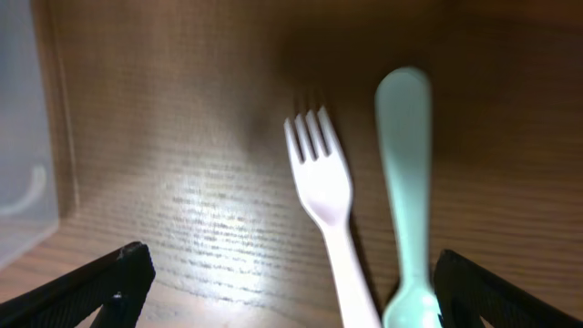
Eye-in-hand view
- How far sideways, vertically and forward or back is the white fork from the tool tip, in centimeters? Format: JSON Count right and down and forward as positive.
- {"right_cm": 1.5, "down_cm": -0.8, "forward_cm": 5.6}
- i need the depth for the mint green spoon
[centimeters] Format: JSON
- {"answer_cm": 13.2}
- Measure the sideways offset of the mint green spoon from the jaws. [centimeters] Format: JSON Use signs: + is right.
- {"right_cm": 5.1}
